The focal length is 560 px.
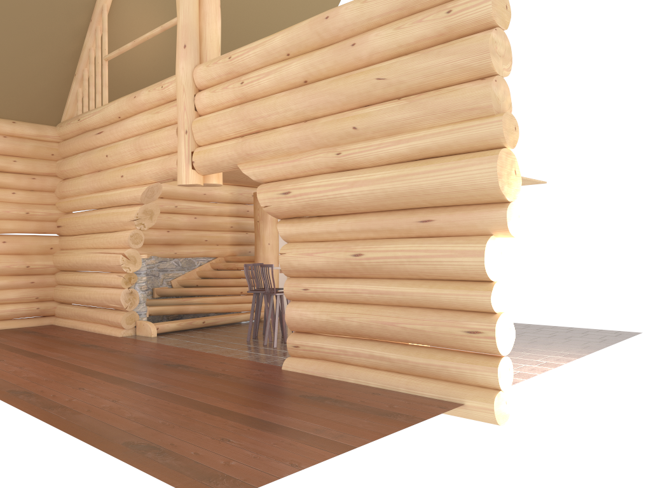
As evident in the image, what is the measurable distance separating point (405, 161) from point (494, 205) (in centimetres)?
118

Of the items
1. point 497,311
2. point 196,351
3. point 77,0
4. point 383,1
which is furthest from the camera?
point 77,0

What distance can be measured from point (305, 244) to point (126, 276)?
4810 millimetres

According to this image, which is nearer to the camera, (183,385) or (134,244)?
(183,385)

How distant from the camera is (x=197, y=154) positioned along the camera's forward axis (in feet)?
28.6

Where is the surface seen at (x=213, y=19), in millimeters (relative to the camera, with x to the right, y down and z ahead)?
(-1821, -3667, 9200)

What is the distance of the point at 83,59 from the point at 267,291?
6816 millimetres

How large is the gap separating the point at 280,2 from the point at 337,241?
921 cm

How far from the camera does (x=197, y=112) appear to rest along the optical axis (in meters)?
8.92

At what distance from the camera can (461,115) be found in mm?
5632

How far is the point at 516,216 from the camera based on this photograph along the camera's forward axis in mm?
5481

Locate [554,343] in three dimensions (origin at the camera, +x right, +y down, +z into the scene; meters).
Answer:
(3.63, 1.58, 8.95)

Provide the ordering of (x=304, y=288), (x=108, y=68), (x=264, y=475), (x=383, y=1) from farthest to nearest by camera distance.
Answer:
(x=108, y=68)
(x=304, y=288)
(x=383, y=1)
(x=264, y=475)

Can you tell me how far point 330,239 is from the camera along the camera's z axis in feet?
22.8

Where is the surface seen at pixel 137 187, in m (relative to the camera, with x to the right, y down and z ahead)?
(-3.39, -1.02, 10.13)

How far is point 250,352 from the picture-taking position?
852 cm

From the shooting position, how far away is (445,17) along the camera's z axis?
578 centimetres

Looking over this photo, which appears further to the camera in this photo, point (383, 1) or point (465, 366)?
point (383, 1)

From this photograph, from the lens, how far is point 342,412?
17.2ft

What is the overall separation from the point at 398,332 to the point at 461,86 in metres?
2.62

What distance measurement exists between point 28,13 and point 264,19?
5.32m

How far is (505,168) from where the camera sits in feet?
17.7
